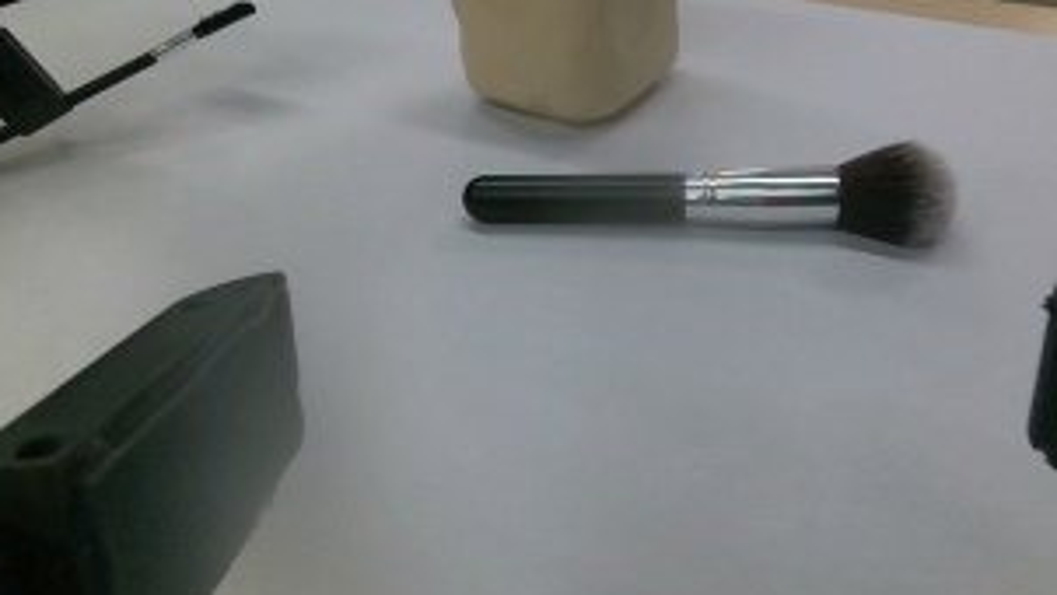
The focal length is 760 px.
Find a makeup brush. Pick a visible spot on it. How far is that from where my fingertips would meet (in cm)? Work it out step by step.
Where the fingertips would meet: pixel (653, 305), depth ~ 11.2 cm
Makeup brush: pixel (887, 194), depth ~ 24.1 cm
Ahead = object depth - fingertip depth = 24.1 - 11.2 = 12.9 cm
Right of the fingertips ~ 8.5 cm
Down from the fingertips ~ -2.6 cm
Distance = sqrt(ahead**2 + right**2 + down**2) = sqrt(12.9**2 + 8.5**2 + (-2.6)**2) = 15.7 cm
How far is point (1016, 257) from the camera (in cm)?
24.0
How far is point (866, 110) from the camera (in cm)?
32.3
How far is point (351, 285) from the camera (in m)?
0.25
